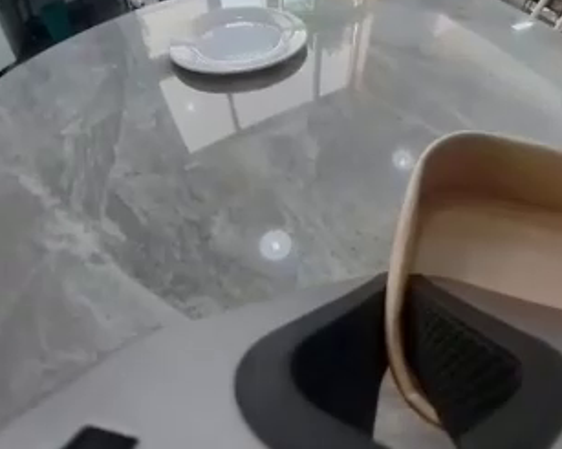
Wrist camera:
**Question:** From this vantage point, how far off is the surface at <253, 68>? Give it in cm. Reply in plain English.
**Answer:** From where the picture was taken, the surface at <253, 68> is about 24.2 cm away.

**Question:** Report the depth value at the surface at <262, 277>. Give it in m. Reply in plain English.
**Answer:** Seen from the camera, the surface at <262, 277> lies at a depth of 0.170 m.

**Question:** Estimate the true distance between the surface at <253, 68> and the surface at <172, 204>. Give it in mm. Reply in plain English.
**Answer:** Going straight from the surface at <253, 68> to the surface at <172, 204> covers 142 mm.

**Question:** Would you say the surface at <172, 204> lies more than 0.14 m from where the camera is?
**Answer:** yes

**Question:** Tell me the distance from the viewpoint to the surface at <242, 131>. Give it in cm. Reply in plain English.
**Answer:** Seen from the camera, the surface at <242, 131> lies at a depth of 22.1 cm.

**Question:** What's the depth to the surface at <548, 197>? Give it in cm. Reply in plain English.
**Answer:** Looking through the camera, the surface at <548, 197> is about 9.6 cm away.

